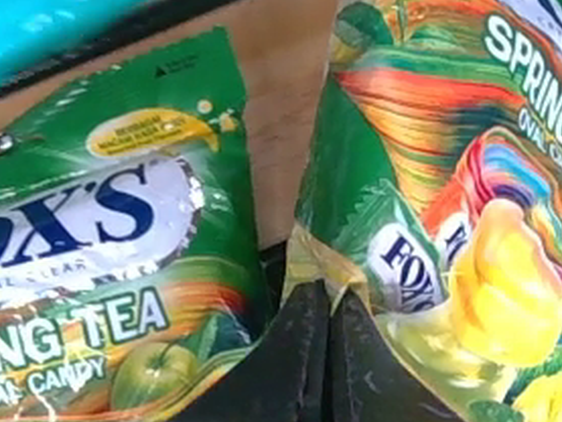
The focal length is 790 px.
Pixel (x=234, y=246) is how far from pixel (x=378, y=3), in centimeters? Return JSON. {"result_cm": 7.6}
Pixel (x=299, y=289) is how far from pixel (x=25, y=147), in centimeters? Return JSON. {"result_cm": 10.3}
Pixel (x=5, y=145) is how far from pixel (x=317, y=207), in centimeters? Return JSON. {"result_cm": 10.0}
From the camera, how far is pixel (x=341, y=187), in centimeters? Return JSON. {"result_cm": 14.3}
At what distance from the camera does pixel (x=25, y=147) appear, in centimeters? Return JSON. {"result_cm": 20.7}
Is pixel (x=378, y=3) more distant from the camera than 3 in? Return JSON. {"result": true}
